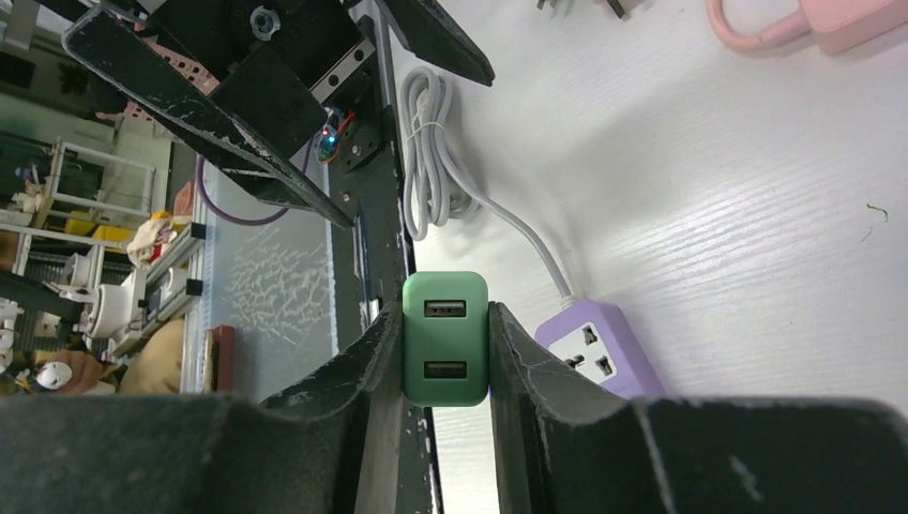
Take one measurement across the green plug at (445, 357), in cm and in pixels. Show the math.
Physical size ≈ 3.9 cm
Edges: (445, 272), (445, 406)
Apparent size = 406 − 272 = 134 px
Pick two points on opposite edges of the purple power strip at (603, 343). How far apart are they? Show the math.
Physical size ≈ 6.8 cm
Edges: (561, 313), (661, 384)
Apparent size = √((661 − 561)² + (384 − 313)²) = 123 px
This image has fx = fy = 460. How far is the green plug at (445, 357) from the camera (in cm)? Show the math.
Depth = focal length × physical size / apparent size = 460 × 3.9 / 134 = 13.4 cm
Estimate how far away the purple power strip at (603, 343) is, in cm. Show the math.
Depth = focal length × physical size / apparent size = 460 × 6.8 / 123 = 25.4 cm
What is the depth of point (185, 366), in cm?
77.9
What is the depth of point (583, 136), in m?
0.330
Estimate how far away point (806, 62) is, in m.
0.243
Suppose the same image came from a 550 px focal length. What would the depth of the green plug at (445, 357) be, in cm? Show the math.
Depth = focal length × physical size / apparent size = 550 × 3.9 / 134 = 16.0 cm
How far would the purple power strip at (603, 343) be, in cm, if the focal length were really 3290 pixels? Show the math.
Depth = focal length × physical size / apparent size = 3290 × 6.8 / 123 = 181.9 cm
